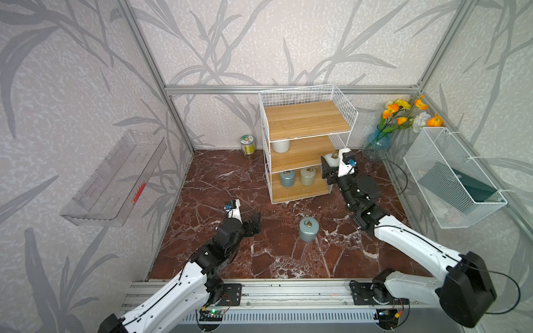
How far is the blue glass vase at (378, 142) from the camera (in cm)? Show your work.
Real size ≈ 21.7 cm
Edges: (369, 160), (387, 124)
Size in the image = √((387 − 369)² + (160 − 124)²) = 40 px
Focal length ≈ 200 px
Depth = focal length × real size ÷ size in the image = 200 × 21.7 ÷ 40 = 108.5 cm
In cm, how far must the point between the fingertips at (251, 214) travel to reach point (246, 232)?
10.2
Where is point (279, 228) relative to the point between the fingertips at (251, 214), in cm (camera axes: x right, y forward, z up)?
11.1, 10.8, -8.5
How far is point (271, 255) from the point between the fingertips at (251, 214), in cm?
19.5
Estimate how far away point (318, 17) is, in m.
0.766
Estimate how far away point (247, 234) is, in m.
0.720
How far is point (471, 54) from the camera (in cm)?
73.0
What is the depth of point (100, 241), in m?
0.654
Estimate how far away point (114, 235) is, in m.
0.709
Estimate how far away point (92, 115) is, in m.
0.622
